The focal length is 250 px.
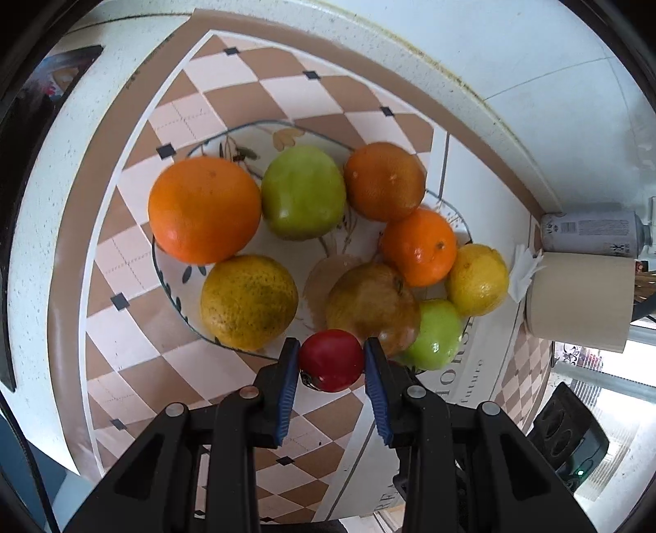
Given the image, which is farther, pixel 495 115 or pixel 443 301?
pixel 495 115

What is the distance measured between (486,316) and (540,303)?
0.429ft

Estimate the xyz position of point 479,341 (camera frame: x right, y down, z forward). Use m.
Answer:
(0.191, 0.081, 0.276)

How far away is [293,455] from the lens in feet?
0.649

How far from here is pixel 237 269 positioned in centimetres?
11.8

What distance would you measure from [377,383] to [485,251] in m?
0.151

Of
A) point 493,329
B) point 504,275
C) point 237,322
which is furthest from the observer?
point 493,329

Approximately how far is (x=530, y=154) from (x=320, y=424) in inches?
17.20

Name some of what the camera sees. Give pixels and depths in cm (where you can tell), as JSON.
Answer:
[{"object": "beige roll", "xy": [580, 301]}, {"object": "glass fruit plate", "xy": [246, 142]}, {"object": "small red fruit", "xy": [331, 361], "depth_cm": 10.4}, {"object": "yellow-green orange", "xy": [249, 301], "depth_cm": 11.5}, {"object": "black box", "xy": [568, 439]}, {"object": "spray can", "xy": [591, 234]}]

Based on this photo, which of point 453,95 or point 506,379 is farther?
point 506,379

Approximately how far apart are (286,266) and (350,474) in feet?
0.803

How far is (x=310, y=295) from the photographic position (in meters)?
0.186

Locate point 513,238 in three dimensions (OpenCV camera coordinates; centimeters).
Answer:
(26.6, -5.8, 29.3)

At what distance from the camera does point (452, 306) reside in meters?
0.184

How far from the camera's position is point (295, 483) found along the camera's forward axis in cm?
20.1

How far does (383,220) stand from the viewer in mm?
162

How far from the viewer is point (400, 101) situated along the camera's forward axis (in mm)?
211

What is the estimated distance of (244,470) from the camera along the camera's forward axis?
4.4cm
